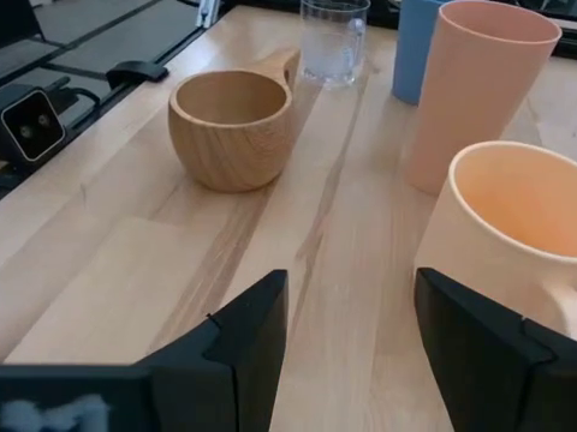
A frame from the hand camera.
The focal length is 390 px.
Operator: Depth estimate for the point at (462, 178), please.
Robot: ~8.1 inches.
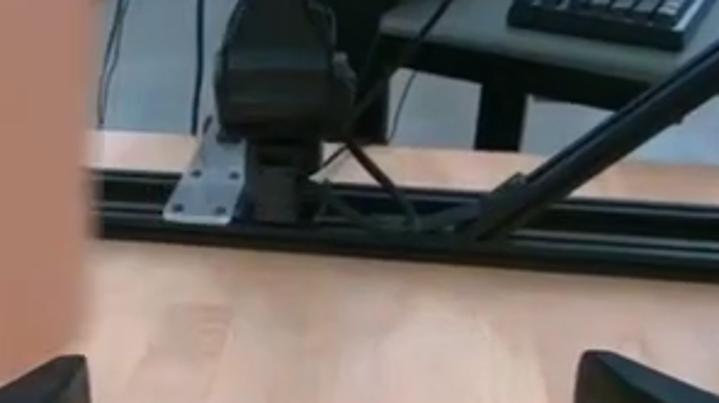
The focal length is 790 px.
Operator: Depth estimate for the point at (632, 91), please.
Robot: ~28.6 inches.
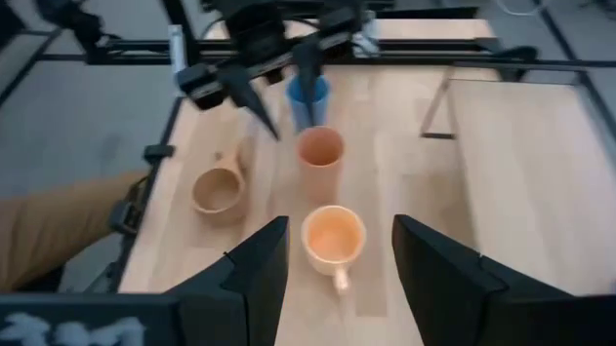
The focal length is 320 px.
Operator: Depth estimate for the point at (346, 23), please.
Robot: ~12.2 inches.
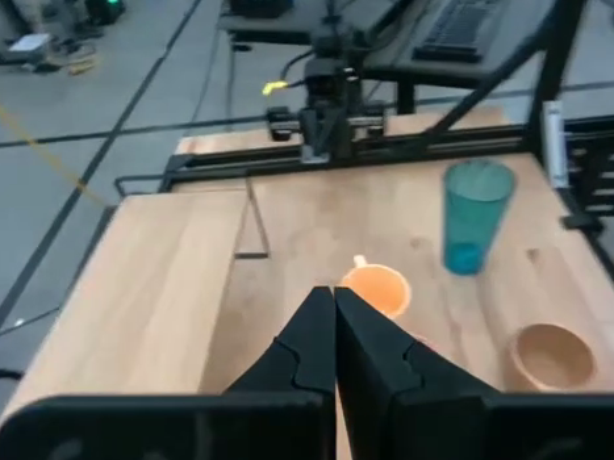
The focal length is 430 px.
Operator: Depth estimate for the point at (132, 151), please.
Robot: ~102.5 inches.
